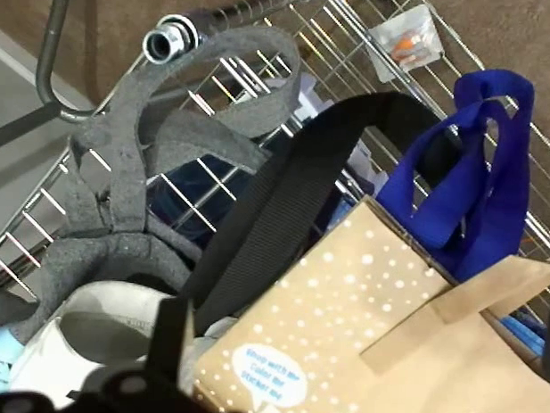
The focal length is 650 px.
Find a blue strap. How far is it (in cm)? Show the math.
Position in the image: (511, 174)
Edges: (425, 131), (527, 207)
Apparent size = sqrt((527 - 425)^2 + (207 - 131)^2) = 127 px
Actual size ≈ 8.9 cm
Distance = focal length * actual size / apparent size = 650 * 8.9 / 127 = 45.6 cm
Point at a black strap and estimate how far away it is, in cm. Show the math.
Position in the image: (293, 192)
Edges: (261, 168), (313, 221)
Apparent size = sqrt((313 - 261)^2 + (221 - 168)^2) = 74 px
Actual size ≈ 4.7 cm
Distance = focal length * actual size / apparent size = 650 * 4.7 / 74 = 41.3 cm
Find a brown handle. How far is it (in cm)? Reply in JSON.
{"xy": [488, 289], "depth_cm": 36.5}
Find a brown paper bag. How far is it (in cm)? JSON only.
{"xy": [319, 326], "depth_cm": 41.3}
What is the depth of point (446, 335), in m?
0.389
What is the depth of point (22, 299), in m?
0.542
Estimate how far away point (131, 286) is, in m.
0.442
